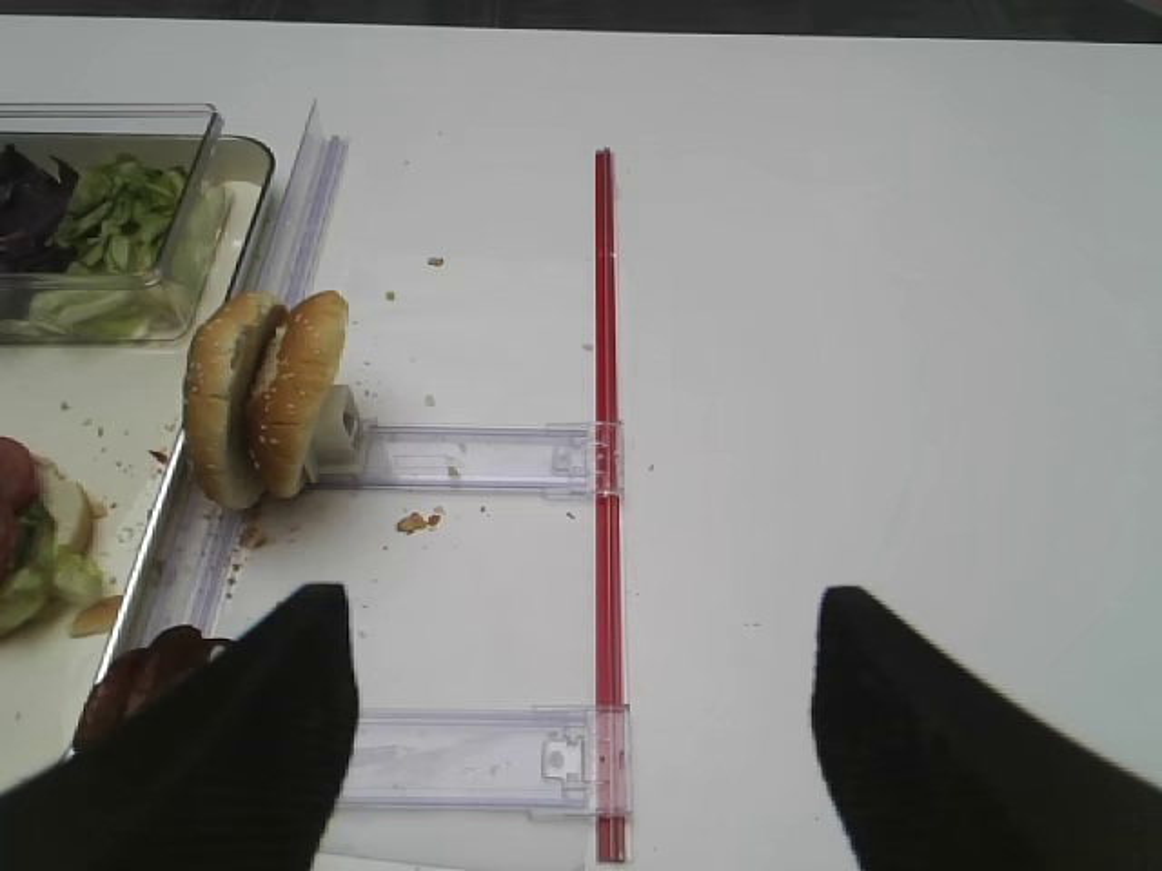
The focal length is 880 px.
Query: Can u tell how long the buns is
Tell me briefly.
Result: 7.9 centimetres, roughly.
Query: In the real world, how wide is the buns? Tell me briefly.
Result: Around 2.5 centimetres across.
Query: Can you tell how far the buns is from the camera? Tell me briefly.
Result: The buns sits about 33.6 centimetres away.
